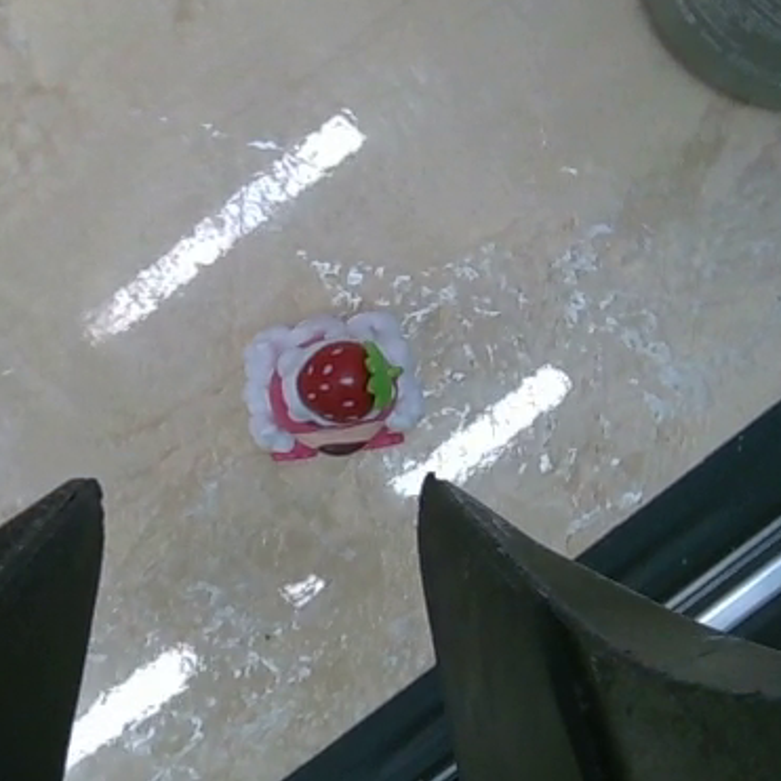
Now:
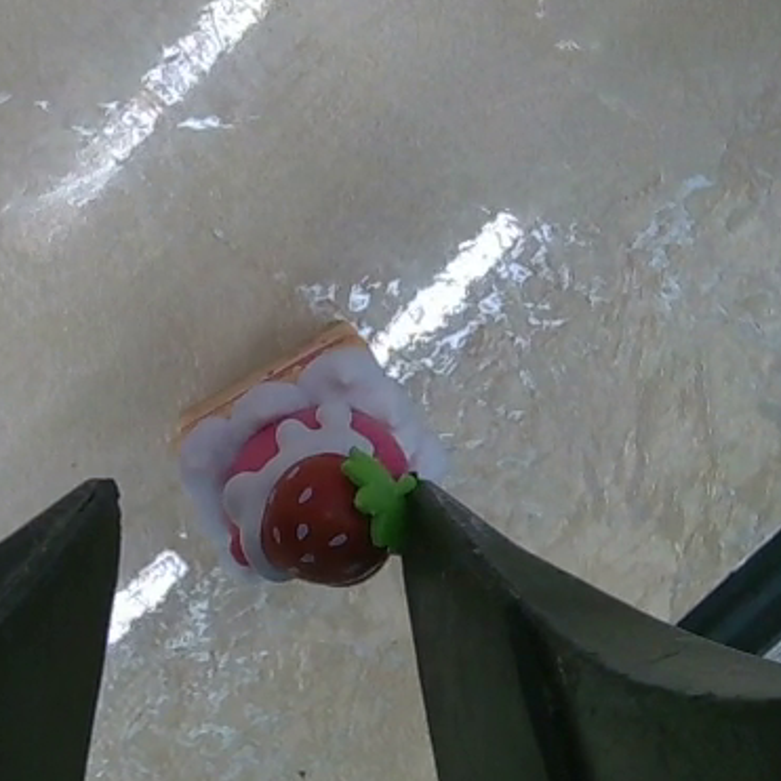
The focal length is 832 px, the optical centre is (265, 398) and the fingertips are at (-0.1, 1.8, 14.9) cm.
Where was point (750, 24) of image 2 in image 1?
[642, 128]
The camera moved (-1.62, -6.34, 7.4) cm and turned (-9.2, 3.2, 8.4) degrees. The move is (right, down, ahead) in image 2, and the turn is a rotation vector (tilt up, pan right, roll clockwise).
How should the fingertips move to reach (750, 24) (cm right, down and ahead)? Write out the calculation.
In image 1: (642, 128)
Lens distortion: small
Corrected for the turn = (642, 128) rotated by (9.2, -3.2, -8.4) degrees = (557, -74)
Shift in x = 557 - 750 = -193 px
Pixels from centre = 557 - 265 = 292 px
Depth = (focal length × move right - pixels from centre × move ahead) / shift = (832 × (-1.62) - 292 × 7.4) / (-193) = (-1347.84 - 2160.8) / (-193) = -3508.64 / (-193) = 18.2 cm
Right of the camera ≈ 10.8 cm
Down from the camera ≈ -8.3 cm
From the fingertips = (right, down, depth) - fingertips = (10.8, -8.3, 18.2) - (-0.1, 1.8, 14.9) = (10.9, -10.1, 3.3) cm
Between the fingers? no
